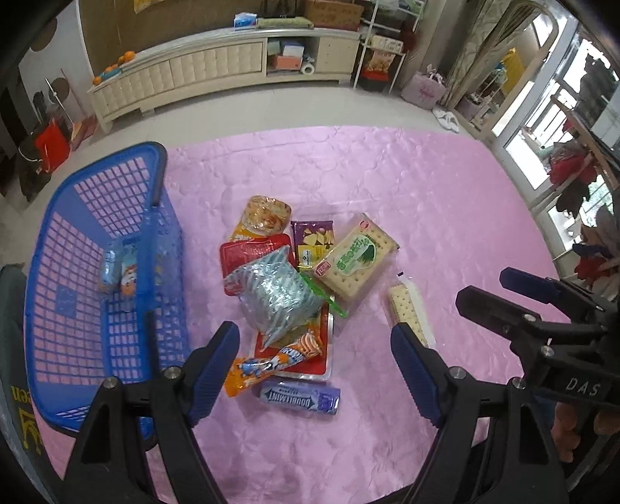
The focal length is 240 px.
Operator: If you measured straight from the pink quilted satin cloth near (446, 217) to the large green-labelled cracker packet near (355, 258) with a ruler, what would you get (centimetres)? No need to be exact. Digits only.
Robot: 18
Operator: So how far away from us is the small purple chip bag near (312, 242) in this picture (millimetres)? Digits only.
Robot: 262
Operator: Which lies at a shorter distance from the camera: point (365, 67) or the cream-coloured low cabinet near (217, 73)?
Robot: cream-coloured low cabinet near (217, 73)
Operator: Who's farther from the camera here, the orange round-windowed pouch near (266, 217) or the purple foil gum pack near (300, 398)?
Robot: orange round-windowed pouch
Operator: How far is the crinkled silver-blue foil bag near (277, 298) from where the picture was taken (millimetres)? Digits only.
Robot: 202
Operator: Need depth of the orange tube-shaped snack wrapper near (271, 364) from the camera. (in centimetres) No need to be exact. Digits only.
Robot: 19
